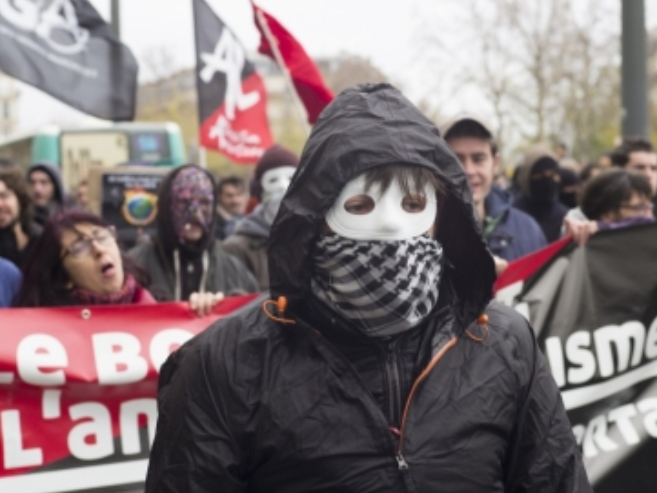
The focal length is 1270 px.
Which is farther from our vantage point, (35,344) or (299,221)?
(35,344)

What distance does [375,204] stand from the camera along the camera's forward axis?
2376 millimetres

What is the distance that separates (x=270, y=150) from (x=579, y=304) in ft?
10.0

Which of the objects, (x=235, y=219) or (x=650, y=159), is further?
(x=235, y=219)

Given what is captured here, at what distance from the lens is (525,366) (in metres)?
2.45

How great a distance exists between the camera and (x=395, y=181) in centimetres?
237

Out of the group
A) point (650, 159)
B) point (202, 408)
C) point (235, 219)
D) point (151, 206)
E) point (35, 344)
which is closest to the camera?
point (202, 408)

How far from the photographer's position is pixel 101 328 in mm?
4352

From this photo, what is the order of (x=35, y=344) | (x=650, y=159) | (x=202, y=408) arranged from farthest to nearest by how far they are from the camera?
1. (x=650, y=159)
2. (x=35, y=344)
3. (x=202, y=408)

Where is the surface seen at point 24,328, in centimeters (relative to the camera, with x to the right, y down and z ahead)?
(-100, 27, 423)

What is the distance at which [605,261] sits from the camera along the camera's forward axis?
486 centimetres

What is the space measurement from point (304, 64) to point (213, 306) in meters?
2.01

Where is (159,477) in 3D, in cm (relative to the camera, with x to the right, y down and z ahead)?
(-31, 42, 235)

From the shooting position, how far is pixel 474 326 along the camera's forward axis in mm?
2457

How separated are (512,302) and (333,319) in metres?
2.43

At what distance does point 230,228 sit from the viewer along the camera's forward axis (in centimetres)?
1022

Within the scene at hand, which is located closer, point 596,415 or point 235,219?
point 596,415

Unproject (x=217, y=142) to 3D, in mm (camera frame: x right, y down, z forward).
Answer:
(-907, -848, 10381)

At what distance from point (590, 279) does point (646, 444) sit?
0.66 meters

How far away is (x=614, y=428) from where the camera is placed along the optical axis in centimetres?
476

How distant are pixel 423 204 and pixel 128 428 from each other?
2.16 m

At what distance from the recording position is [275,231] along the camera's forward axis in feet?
7.88

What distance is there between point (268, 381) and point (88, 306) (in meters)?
2.22
